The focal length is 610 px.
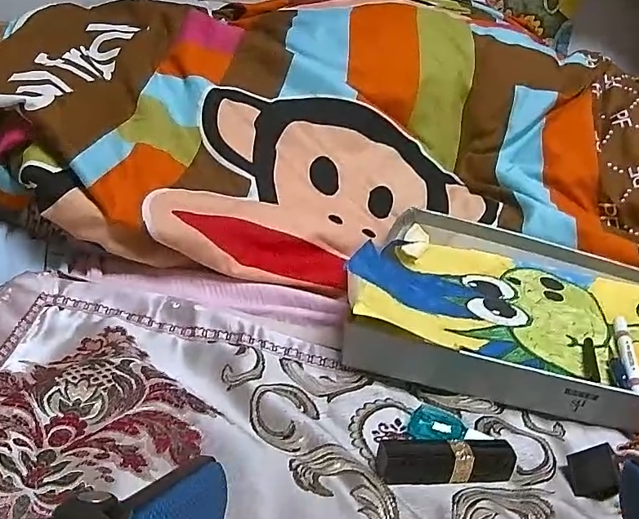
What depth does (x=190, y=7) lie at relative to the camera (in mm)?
726

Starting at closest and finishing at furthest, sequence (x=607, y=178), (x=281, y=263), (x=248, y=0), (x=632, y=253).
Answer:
1. (x=281, y=263)
2. (x=632, y=253)
3. (x=607, y=178)
4. (x=248, y=0)

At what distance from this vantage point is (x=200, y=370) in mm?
408

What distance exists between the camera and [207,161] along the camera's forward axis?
603 mm

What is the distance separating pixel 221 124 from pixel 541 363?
399 mm

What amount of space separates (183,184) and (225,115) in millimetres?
107

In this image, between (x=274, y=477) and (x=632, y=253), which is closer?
(x=274, y=477)

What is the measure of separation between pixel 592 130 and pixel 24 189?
67.5cm

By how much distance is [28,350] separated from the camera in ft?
1.243

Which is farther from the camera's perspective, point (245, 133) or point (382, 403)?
point (245, 133)

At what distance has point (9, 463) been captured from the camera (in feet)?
0.902

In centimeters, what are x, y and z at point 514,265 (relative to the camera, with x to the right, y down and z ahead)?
(20.0, 0.5, 60.8)

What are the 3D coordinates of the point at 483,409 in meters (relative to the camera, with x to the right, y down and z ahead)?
(0.112, 0.104, 0.403)

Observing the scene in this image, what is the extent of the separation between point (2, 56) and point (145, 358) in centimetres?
40.2

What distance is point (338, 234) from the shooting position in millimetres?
577

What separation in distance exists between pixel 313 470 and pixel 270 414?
6.0 centimetres

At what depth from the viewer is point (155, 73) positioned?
25.72 inches

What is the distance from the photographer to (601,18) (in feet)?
4.161

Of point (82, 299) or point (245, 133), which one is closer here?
point (82, 299)

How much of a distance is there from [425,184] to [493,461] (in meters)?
0.418

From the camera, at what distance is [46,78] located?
1.768 ft

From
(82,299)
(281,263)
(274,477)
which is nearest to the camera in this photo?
(274,477)

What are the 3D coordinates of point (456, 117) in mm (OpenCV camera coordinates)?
(173, -186, 765)
